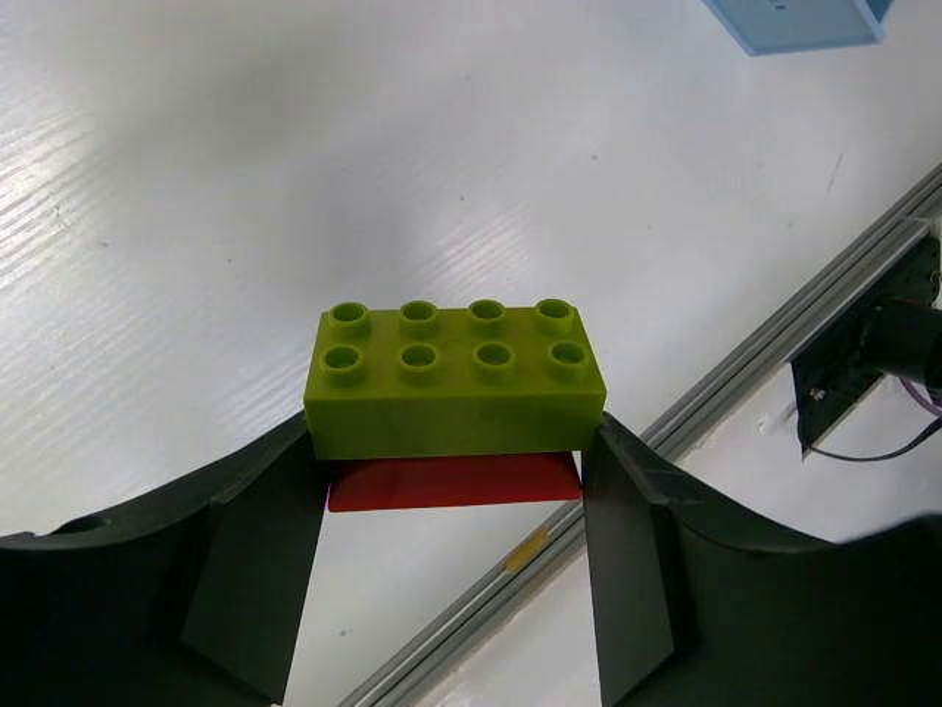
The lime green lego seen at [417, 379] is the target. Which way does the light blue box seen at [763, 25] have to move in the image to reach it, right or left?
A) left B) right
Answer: A)
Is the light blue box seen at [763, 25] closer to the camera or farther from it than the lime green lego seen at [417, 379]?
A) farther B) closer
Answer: A)
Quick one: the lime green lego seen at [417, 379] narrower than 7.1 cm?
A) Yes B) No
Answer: A)
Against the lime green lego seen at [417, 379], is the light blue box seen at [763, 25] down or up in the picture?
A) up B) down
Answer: A)
